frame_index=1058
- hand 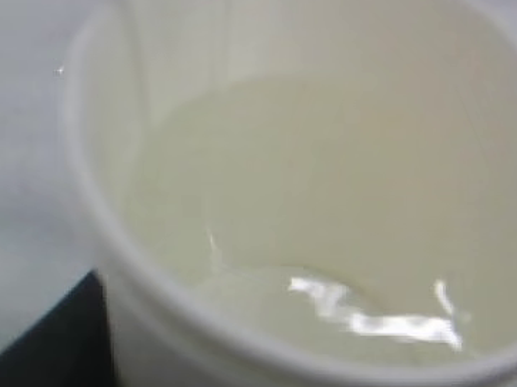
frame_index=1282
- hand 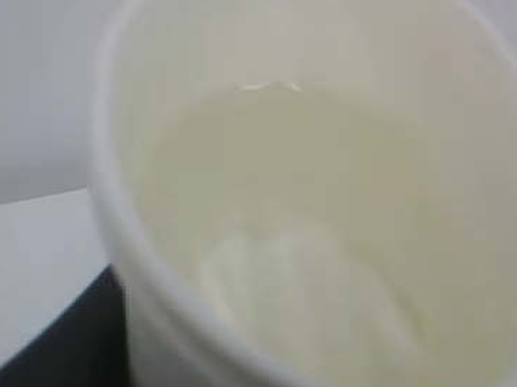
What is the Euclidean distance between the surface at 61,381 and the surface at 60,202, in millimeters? Roughly 215 millimeters.
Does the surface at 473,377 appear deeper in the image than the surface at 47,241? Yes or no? No
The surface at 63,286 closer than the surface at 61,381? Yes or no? No
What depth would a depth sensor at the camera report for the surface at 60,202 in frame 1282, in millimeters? That's 290 millimeters.
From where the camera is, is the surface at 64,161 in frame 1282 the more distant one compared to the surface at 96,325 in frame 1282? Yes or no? Yes
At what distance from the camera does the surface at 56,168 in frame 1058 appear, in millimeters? The depth is 224 millimeters.
